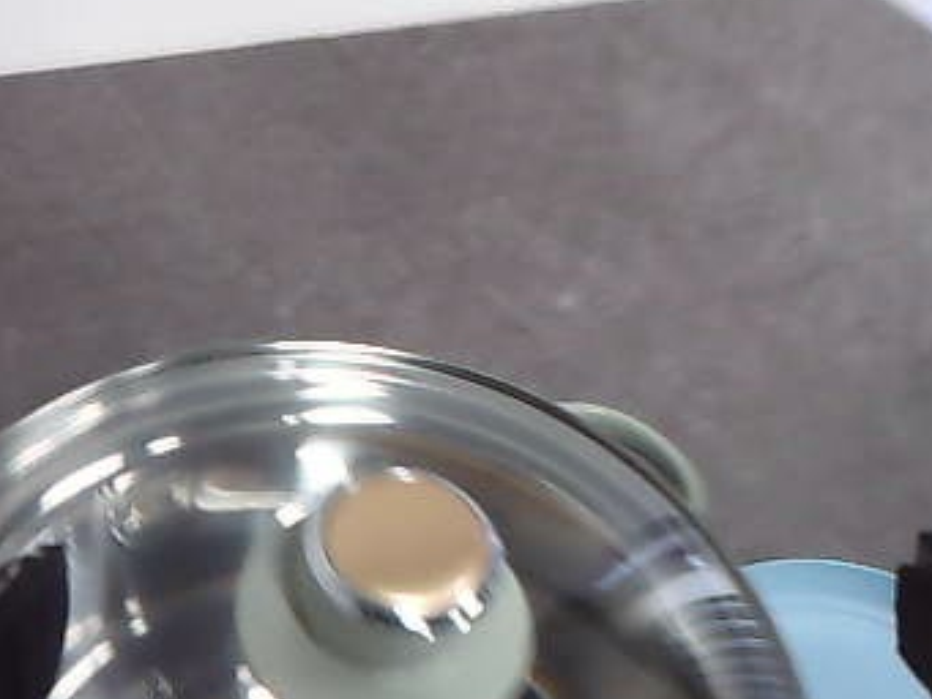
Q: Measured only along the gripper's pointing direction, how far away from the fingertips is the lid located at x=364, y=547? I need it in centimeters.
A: 13.4 cm
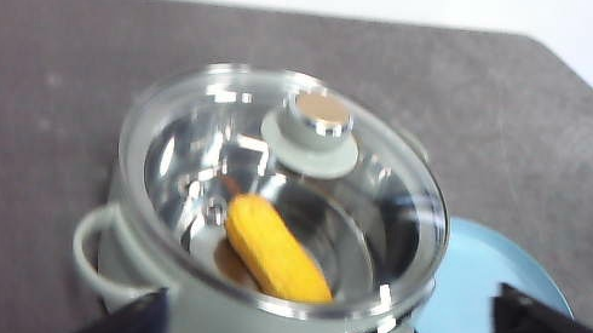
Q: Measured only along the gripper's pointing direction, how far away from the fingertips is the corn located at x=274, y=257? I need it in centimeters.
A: 24.4 cm
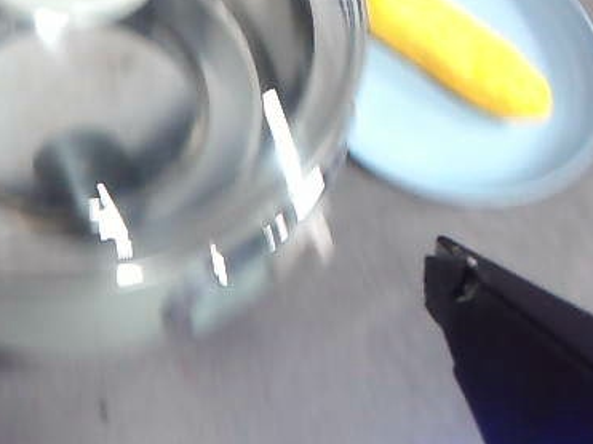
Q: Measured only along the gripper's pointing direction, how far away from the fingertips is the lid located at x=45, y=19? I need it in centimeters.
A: 13.8 cm
